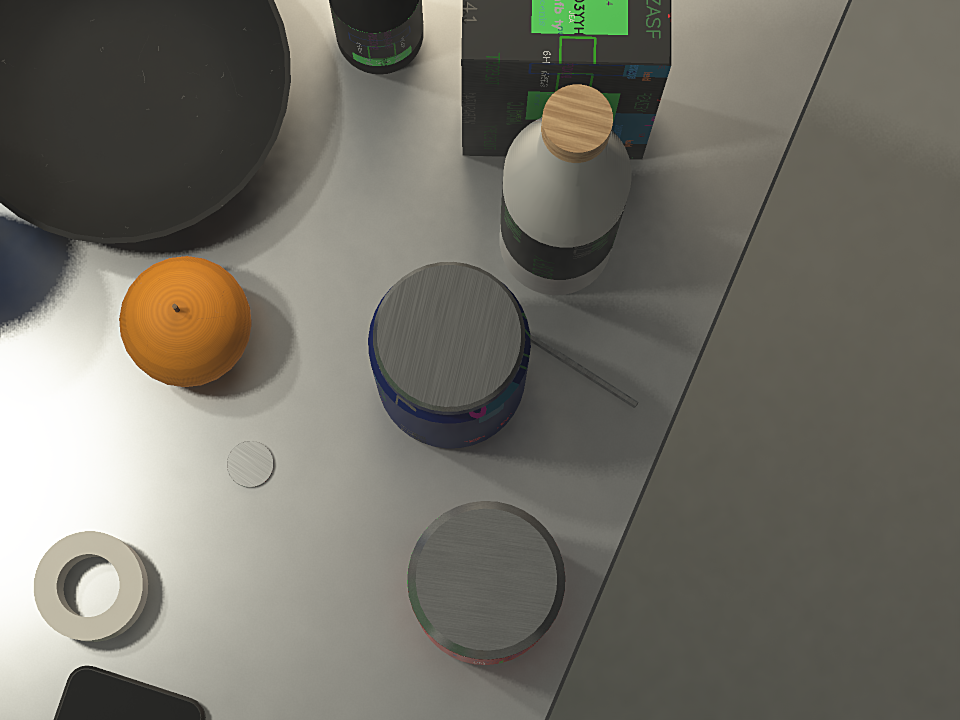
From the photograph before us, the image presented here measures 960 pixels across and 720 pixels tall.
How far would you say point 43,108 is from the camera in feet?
3.696

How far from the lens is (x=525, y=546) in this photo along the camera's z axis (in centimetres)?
98.3

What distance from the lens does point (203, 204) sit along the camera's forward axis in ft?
3.580

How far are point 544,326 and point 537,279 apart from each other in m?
0.037

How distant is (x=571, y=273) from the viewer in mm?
1063

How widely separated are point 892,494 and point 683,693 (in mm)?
259

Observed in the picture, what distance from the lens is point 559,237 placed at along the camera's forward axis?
98.2 cm

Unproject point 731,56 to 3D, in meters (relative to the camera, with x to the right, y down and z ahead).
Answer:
(0.136, -0.164, 1.138)

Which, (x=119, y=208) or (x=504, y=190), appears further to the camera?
(x=119, y=208)

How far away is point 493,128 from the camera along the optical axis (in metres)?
1.074

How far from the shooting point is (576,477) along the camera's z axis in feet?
3.607

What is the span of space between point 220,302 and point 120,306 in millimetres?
82

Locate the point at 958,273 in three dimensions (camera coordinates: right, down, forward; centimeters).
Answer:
(43.7, -7.9, 192.1)

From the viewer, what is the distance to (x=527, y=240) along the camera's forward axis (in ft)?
3.326

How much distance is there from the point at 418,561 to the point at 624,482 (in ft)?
0.524

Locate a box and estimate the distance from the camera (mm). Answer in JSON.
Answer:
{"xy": [556, 56], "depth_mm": 965}

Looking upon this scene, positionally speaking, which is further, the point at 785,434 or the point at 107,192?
the point at 785,434

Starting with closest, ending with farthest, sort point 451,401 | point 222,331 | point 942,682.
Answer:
1. point 451,401
2. point 222,331
3. point 942,682
